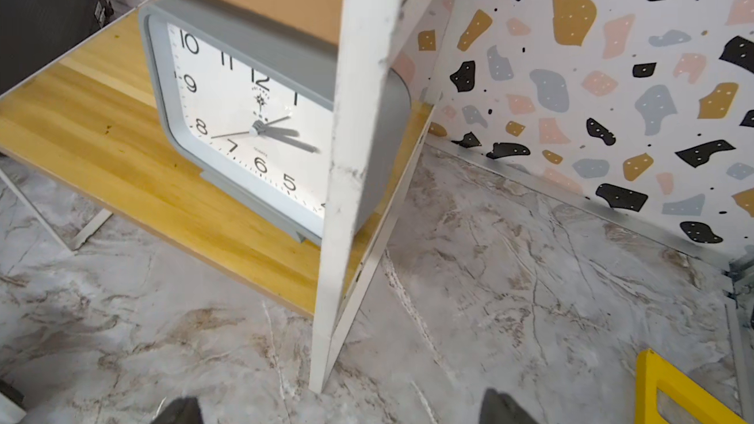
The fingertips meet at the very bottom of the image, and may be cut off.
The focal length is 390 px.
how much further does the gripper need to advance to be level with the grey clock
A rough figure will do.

Still 14cm.

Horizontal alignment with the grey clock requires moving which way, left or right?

Hmm, left.

